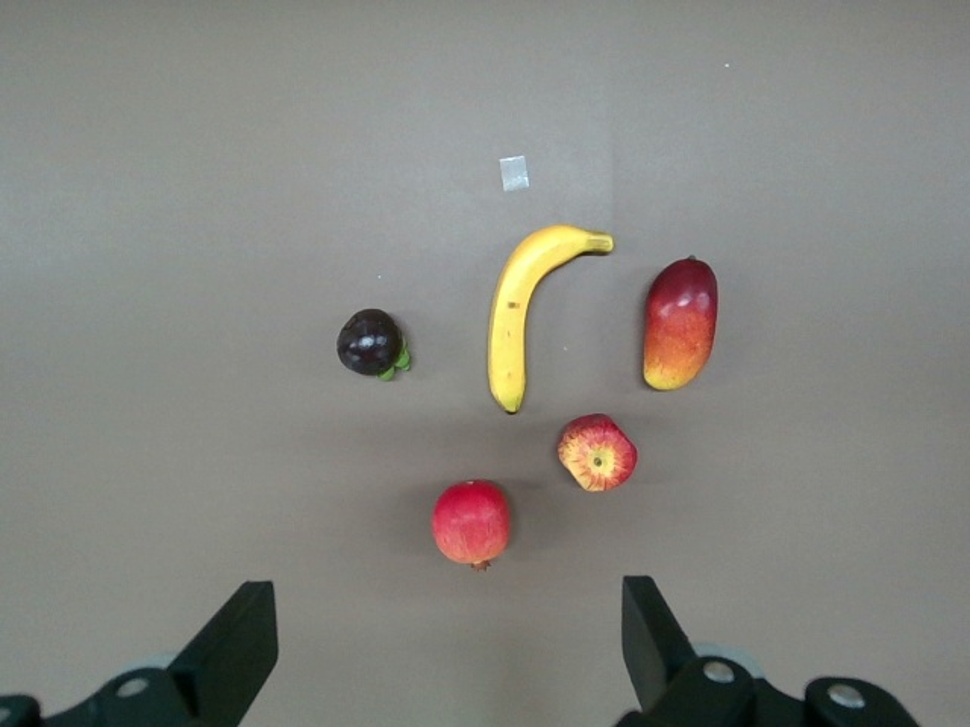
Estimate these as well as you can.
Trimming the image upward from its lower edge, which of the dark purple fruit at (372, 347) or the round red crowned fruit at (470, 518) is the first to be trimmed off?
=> the round red crowned fruit
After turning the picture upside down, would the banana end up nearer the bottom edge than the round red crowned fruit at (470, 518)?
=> yes
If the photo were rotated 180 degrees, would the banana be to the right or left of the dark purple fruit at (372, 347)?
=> left
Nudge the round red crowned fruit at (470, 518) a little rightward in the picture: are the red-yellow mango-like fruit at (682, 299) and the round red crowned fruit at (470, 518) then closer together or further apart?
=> closer together
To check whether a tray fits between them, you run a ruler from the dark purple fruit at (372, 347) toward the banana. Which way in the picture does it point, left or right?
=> right
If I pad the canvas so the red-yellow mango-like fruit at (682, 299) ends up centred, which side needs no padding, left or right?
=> left
